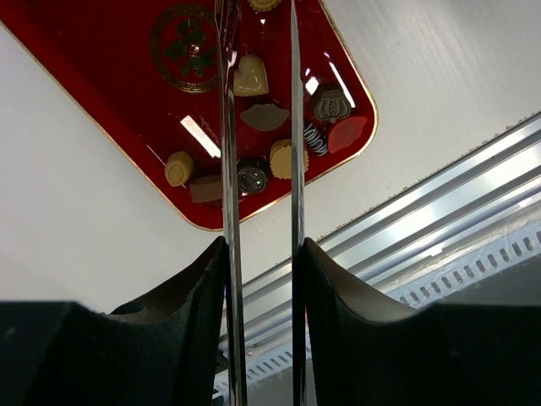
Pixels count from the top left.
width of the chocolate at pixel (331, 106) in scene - 26 millimetres
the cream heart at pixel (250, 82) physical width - 21 millimetres
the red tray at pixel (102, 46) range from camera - 221 millimetres
